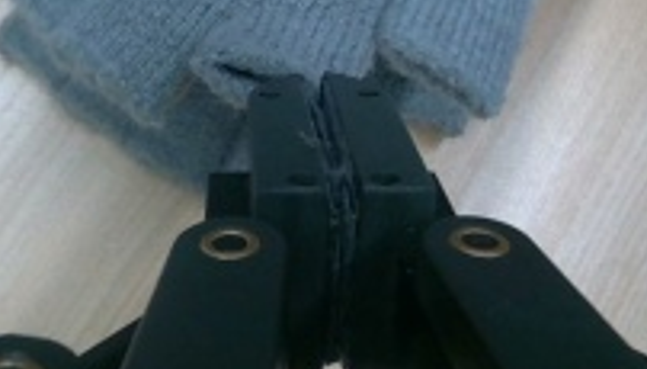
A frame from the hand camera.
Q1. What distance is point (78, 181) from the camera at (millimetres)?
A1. 169mm

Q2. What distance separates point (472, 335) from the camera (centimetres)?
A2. 6.6cm

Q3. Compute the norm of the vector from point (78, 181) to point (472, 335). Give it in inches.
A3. 5.0in

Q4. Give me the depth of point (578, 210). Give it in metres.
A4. 0.187m

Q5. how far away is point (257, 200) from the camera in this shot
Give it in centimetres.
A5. 8.4cm

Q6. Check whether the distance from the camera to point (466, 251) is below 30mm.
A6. No

